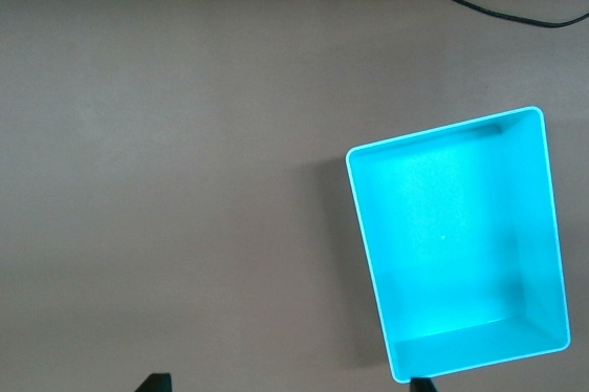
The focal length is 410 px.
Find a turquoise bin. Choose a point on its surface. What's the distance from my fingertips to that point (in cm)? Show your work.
Where the fingertips would meet: pixel (294, 385), depth ≈ 16.4 cm
Turquoise bin: pixel (455, 199), depth ≈ 59.5 cm
Ahead = object depth - fingertip depth = 59.5 - 16.4 = 43.1 cm
Right of the fingertips ≈ 20.8 cm
Down from the fingertips ≈ -11.5 cm
Total distance = sqrt(ahead^2 + right^2 + down^2) = sqrt(43.1^2 + 20.8^2 + (-11.5)^2) = 49.2 cm
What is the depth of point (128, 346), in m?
0.651
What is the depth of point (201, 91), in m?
0.576
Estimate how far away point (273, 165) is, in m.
0.593
